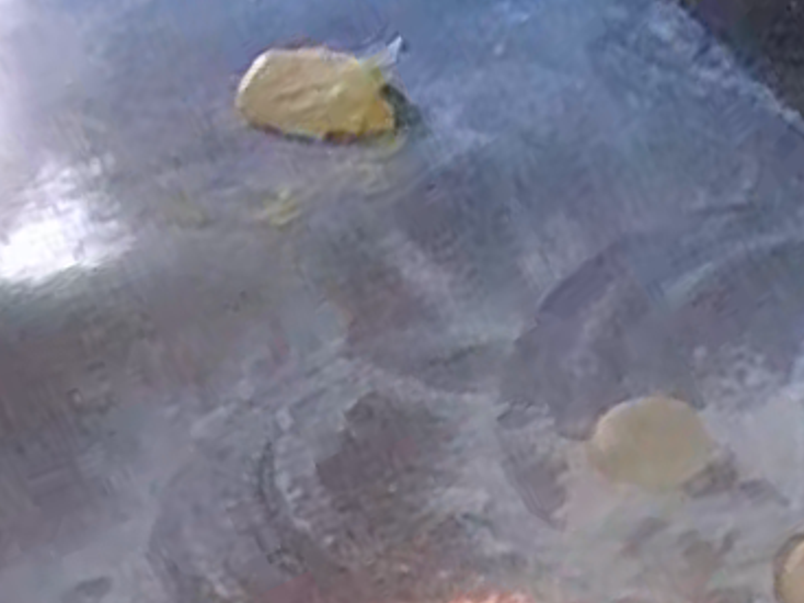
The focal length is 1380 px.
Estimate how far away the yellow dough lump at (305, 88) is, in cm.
88.6
